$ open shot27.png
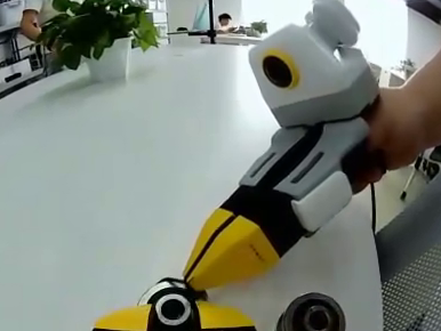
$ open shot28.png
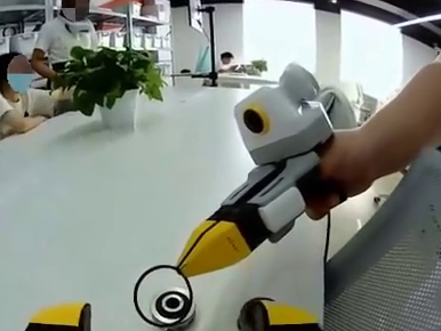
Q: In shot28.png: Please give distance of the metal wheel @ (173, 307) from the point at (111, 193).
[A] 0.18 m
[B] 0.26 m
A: [B]
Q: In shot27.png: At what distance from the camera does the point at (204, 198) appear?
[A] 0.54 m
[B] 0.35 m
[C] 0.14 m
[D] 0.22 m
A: [D]
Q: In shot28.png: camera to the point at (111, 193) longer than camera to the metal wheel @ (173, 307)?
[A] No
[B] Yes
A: [B]
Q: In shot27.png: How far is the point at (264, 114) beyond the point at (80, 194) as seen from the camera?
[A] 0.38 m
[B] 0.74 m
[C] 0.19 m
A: [C]
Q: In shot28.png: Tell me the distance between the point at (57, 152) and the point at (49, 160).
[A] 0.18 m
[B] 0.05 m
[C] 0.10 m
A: [B]
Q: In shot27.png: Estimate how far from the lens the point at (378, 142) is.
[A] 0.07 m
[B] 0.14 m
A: [B]
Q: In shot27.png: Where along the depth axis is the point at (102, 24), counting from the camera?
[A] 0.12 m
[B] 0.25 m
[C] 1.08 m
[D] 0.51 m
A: [D]
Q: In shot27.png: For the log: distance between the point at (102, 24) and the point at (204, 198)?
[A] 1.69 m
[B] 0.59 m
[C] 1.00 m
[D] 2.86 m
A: [B]
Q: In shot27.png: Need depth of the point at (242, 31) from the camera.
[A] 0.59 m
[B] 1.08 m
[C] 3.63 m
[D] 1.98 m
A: [C]
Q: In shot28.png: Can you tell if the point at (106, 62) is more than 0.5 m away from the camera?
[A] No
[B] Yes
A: [B]
